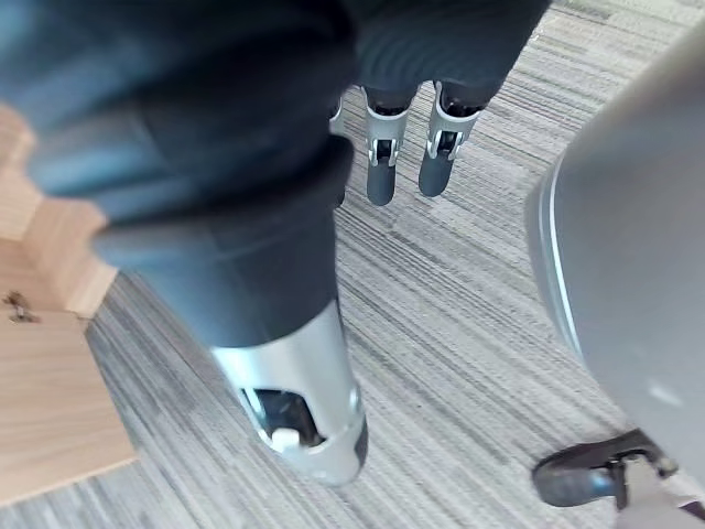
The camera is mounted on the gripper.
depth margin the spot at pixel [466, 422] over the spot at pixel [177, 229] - 19.0 inches
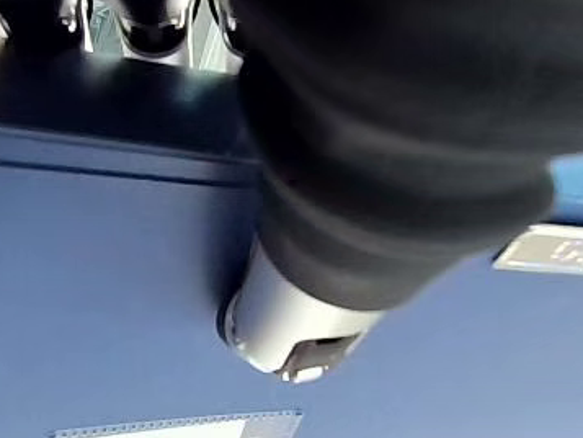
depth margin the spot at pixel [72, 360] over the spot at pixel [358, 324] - 0.8 inches
